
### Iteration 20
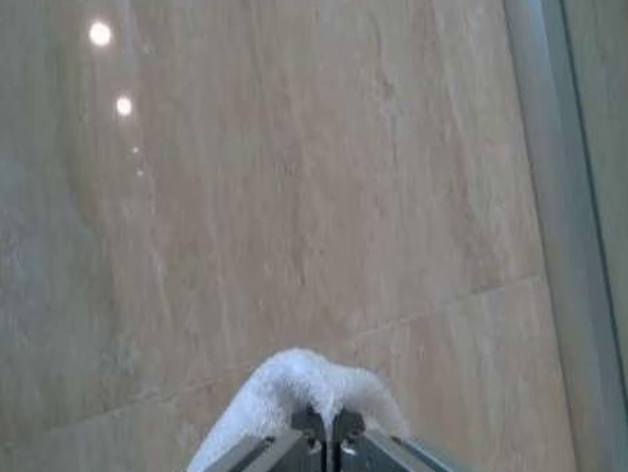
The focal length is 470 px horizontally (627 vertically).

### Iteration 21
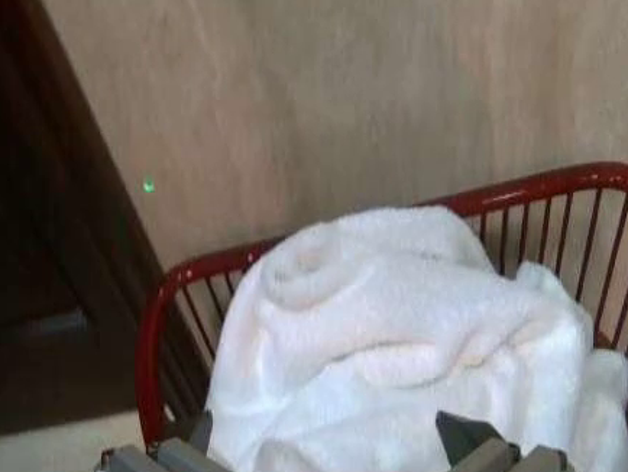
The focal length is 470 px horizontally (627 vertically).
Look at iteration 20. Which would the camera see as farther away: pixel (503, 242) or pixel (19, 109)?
pixel (503, 242)

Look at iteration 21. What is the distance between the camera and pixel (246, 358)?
36.9 centimetres

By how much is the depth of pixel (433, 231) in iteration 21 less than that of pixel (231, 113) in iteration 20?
9.7 centimetres

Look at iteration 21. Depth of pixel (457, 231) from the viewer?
38.8 centimetres

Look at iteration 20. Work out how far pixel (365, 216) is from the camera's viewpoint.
51.0 centimetres

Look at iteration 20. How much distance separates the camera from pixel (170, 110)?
46.8 centimetres

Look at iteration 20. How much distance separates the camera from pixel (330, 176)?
50.4 centimetres

